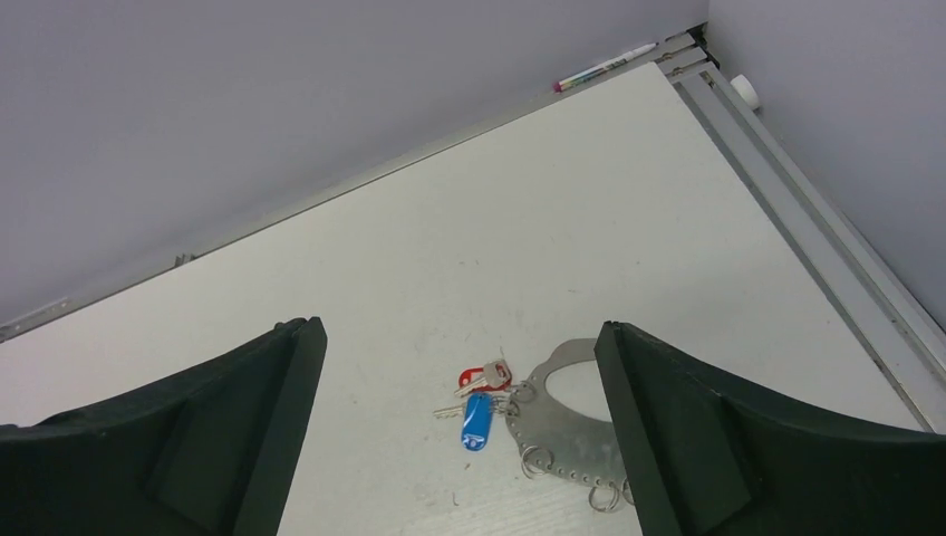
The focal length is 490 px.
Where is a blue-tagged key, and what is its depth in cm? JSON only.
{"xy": [478, 419], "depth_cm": 41.4}
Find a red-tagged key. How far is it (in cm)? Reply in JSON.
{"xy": [471, 373], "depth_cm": 44.2}
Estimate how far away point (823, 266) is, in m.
0.387
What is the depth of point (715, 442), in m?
0.082
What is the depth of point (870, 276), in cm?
37.6
